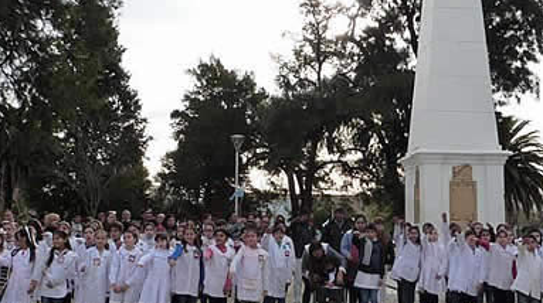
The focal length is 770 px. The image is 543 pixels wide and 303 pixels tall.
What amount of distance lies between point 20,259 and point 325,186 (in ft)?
106

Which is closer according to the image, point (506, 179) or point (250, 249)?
point (250, 249)

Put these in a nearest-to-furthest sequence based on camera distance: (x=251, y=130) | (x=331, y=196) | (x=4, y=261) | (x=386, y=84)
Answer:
1. (x=4, y=261)
2. (x=386, y=84)
3. (x=331, y=196)
4. (x=251, y=130)

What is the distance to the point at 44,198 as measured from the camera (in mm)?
47156

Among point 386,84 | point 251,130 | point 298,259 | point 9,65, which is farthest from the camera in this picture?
point 251,130

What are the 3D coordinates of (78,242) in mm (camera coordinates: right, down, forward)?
(-2935, 1392, 11989)

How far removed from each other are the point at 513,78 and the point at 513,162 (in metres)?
4.86

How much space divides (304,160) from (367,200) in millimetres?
4080

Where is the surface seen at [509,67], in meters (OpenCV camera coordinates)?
(9.99, -3.53, 31.92)

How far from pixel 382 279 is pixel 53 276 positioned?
214 inches

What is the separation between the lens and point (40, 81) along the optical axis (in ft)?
56.3

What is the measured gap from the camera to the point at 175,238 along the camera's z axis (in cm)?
1182

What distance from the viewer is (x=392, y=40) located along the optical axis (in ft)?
110

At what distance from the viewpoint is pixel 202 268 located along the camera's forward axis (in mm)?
11509

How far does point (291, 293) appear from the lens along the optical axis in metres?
18.0

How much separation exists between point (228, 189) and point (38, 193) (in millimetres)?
12851

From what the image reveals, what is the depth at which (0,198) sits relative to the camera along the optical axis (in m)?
45.0

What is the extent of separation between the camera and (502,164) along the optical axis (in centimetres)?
1780

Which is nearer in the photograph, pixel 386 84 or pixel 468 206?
pixel 468 206

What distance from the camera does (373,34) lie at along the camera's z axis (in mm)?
33578

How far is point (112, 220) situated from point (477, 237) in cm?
621

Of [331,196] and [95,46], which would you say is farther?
[331,196]

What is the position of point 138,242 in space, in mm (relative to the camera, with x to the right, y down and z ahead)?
(-2005, 1377, 11812)
